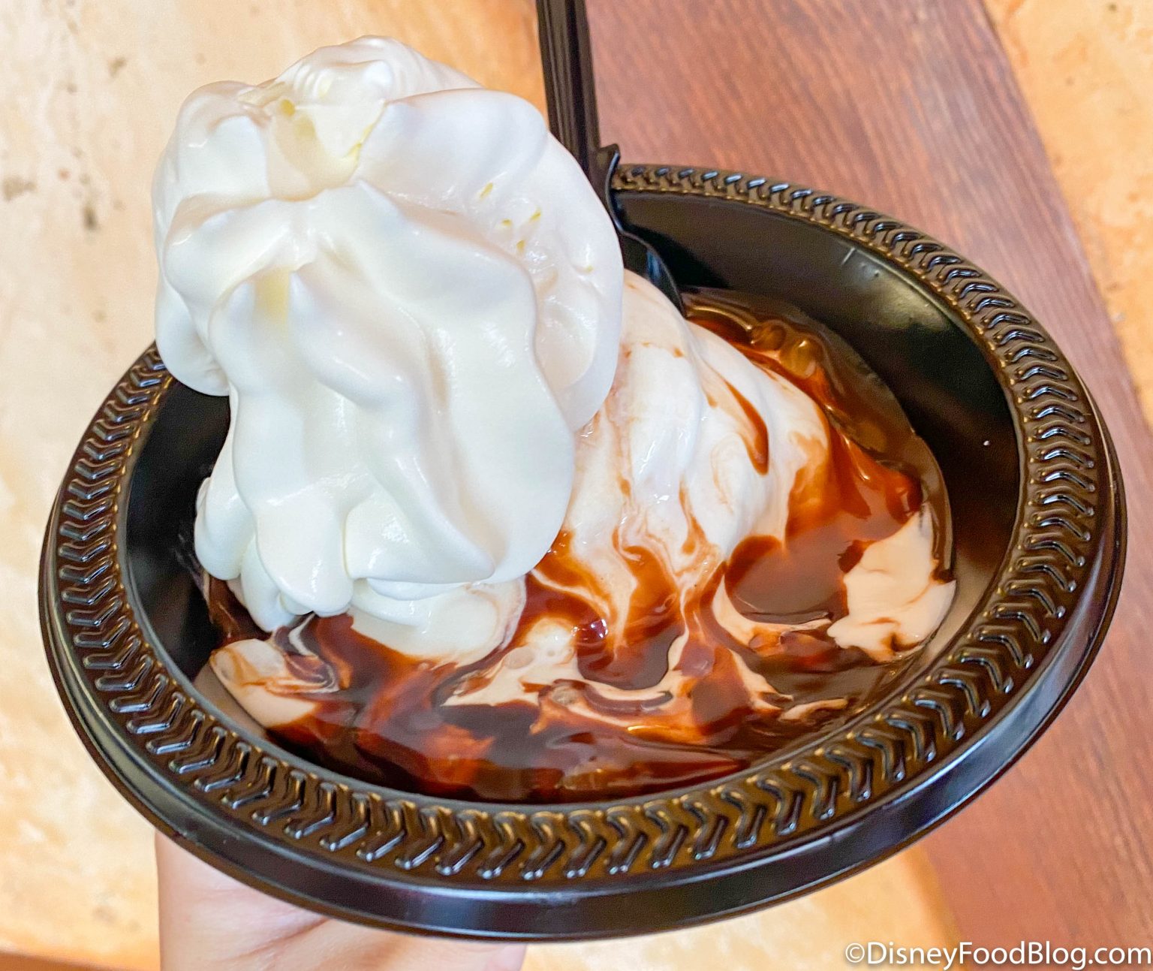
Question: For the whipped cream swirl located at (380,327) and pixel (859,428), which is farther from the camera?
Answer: pixel (859,428)

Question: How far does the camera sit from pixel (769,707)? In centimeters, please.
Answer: 25.3

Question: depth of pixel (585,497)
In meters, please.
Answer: 0.267

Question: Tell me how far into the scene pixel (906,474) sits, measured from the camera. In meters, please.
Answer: 0.294

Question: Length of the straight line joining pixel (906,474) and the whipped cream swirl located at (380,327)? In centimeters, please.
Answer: 11.2

